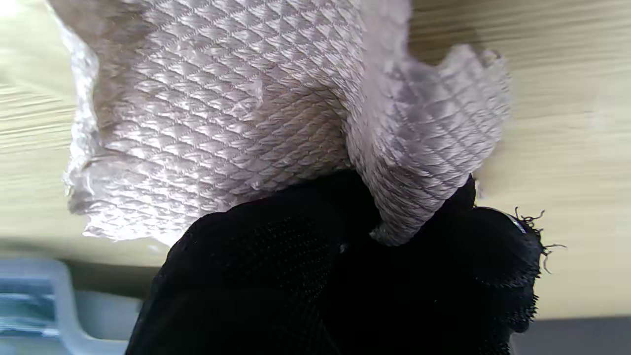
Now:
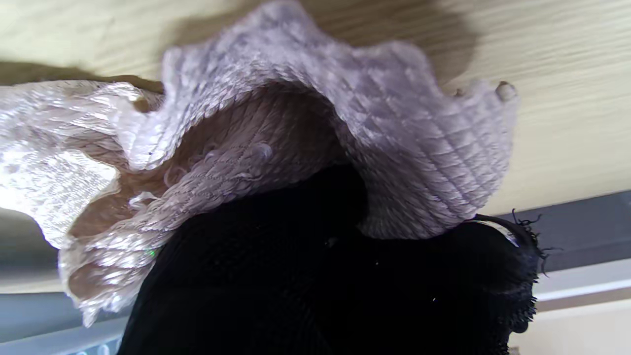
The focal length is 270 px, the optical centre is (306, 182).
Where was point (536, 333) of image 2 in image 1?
out of view
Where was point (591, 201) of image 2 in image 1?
[599, 319]
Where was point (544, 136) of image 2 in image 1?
[551, 277]
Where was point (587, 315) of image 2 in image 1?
out of view
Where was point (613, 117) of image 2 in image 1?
[587, 273]
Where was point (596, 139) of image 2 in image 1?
[582, 281]
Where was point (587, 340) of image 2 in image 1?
out of view
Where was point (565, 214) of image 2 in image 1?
[578, 327]
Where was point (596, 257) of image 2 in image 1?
out of view
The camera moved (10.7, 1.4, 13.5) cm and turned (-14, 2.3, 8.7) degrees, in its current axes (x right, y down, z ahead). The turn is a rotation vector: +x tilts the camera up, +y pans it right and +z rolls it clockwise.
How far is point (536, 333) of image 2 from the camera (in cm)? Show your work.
Same point in image 1: out of view, so can't triangulate
Estimated depth ≈ 35.0 cm
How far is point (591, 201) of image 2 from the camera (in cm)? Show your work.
Same point in image 1: (599, 319)
Lens distortion: too large to triangulate
Estimated depth ≈ 37.7 cm
